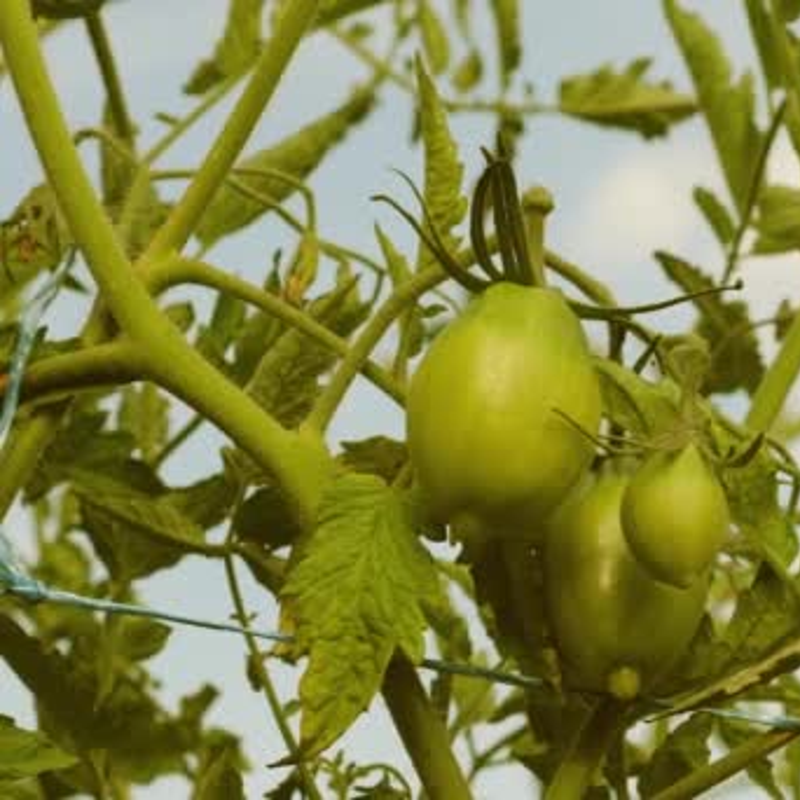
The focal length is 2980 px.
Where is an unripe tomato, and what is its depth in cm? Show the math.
Position in the image: (504, 408)
Opposite edges: (473, 515), (536, 288)
Size in pixels = sqrt((536 - 473)^2 + (515 - 288)^2) = 236 px
Real size ≈ 5.8 cm
Depth = focal length * real size / size in pixels = 2980 * 5.8 / 236 = 73.2 cm
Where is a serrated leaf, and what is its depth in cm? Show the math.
Position in the image: (354, 602)
Opposite edges: (319, 752), (377, 478)
Size in pixels = sqrt((377 - 319)^2 + (752 - 478)^2) = 280 px
Real size ≈ 6.9 cm
Depth = focal length * real size / size in pixels = 2980 * 6.9 / 280 = 73.4 cm
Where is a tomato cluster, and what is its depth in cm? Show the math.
Position in the image: (557, 497)
Opposite edges: (454, 323), (674, 660)
Size in pixels = sqrt((674 - 454)^2 + (660 - 323)^2) = 402 px
Real size ≈ 10.0 cm
Depth = focal length * real size / size in pixels = 2980 * 10.0 / 402 = 74.1 cm
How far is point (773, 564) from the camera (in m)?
0.787
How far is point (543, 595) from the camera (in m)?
0.782
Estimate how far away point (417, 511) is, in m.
0.754
